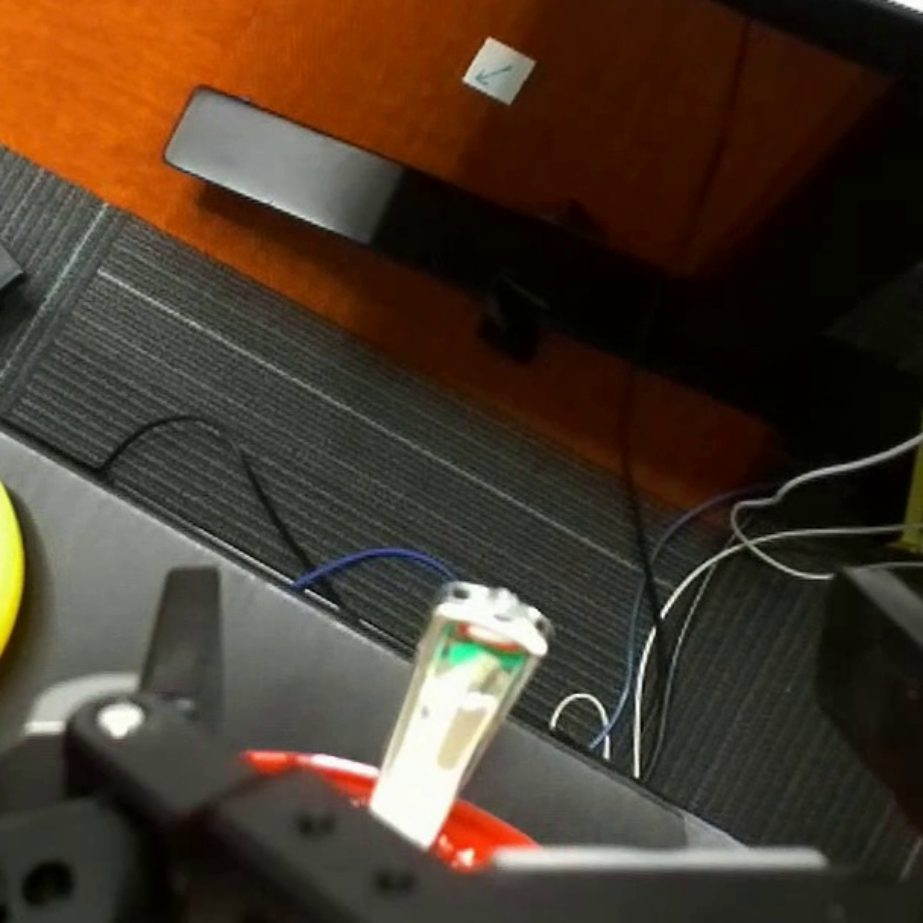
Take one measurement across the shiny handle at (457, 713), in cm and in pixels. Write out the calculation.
Physical size ≈ 1.4 cm
Edges: (409, 686), (494, 735)
Size in the image = sqrt((494 - 409)^2 + (735 - 686)^2) = 98 px
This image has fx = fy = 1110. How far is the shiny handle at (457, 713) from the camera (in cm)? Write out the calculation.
Depth = focal length * physical size / size in the image = 1110 * 1.4 / 98 = 15.9 cm
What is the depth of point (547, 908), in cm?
8.2
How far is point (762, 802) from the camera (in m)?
0.975
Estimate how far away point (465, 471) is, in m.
1.033
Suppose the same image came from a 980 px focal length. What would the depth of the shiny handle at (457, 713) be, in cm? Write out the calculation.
Depth = focal length * physical size / size in the image = 980 * 1.4 / 98 = 14.0 cm
